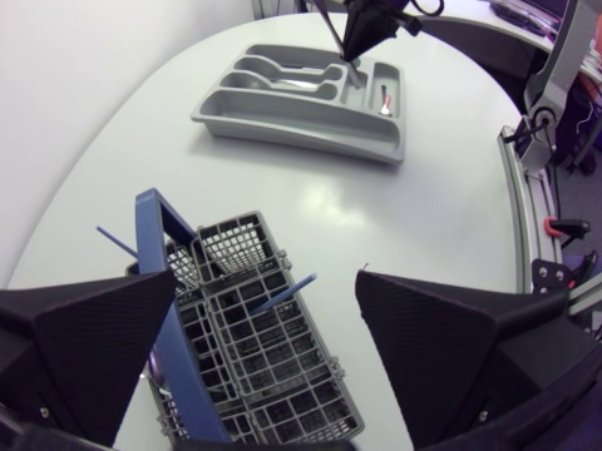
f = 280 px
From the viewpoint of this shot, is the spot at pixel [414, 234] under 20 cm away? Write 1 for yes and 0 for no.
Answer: 0
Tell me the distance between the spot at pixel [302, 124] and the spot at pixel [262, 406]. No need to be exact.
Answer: ~44 cm
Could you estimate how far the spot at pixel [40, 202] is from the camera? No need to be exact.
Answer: ~43 cm
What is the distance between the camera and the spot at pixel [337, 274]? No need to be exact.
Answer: ~36 cm
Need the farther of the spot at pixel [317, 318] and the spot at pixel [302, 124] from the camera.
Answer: the spot at pixel [302, 124]
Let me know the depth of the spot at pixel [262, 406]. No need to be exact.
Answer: ~18 cm
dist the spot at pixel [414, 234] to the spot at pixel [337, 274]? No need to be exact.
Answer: ~12 cm
